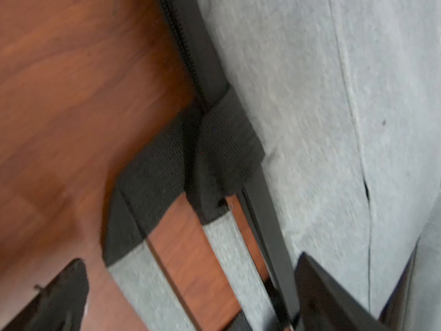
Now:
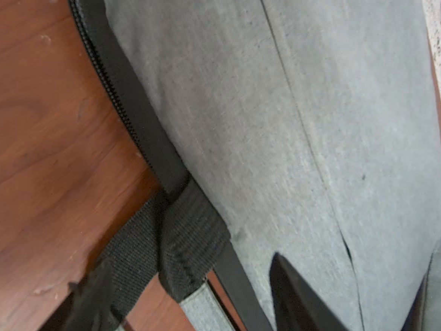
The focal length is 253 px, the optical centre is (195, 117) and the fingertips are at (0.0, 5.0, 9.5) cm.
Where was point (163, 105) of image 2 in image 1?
[208, 0]
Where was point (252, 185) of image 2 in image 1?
[287, 106]
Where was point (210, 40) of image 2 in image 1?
out of view
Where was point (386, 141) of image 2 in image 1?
[404, 92]
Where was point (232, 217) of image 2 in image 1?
[267, 134]
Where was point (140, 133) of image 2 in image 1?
[184, 25]
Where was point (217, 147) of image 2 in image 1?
[257, 57]
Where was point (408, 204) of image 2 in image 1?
[415, 161]
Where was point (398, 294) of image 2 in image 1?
[398, 249]
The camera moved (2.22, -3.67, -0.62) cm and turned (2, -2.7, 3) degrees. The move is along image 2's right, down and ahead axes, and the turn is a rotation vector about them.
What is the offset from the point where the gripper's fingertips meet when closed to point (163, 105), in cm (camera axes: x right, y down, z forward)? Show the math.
Match in image 1: (208, 0)
Lens distortion: small
With the camera's turn undone = (208, 0) rotated by (-2, 2.7, -3) degrees = (214, 9)
Parallax in y = 9 − 105 = -96 px
Pixels from centre = 9 − 117 = -108 px
Depth = (focal length × move down − pixels from centre × move ahead) ÷ parallax = (253 × (-3.67) − (-108) × (-0.62)) ÷ (-96) = (-928.51 − 66.96) ÷ (-96) = -995.47 ÷ (-96) = 10.4 cm
Right of the camera = (x − centre x) × depth ÷ focal length = (163 − 195) × 10.4 ÷ 253 = -1.3 cm
Down from the camera = (y − centre y) × depth ÷ focal length = (105 − 117) × 10.4 ÷ 253 = -0.5 cm
From the fingertips = (right, down, depth) − fingertips = (-1.3, -0.5, 10.4) − (0.0, 5.0, 9.5) = (-1.3, -5.5, 0.9) cm
Would closing now pinch that exact spot? no
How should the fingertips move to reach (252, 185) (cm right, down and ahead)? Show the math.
Match in image 1: (287, 106)
Lens distortion: small
With the camera's turn undone = (287, 106) rotated by (-2, 2.7, -3) degrees = (300, 110)
Parallax in y = 110 − 185 = -75 px
Pixels from centre = 110 − 117 = -7 px
Depth = (focal length × move down − pixels from centre × move ahead) ÷ parallax = (253 × (-3.67) − (-7) × (-0.62)) ÷ (-75) = (-928.51 − 4.34) ÷ (-75) = -932.85 ÷ (-75) = 12.4 cm
Right of the camera ≈ 2.8 cm
Down from the camera ≈ 3.1 cm
From the fingertips = (right, down, depth) − fingertips = (2.8, 3.1, 12.4) − (0.0, 5.0, 9.5) = (2.8, -1.9, 2.9) cm
Would closing now pinch that exact spot? no
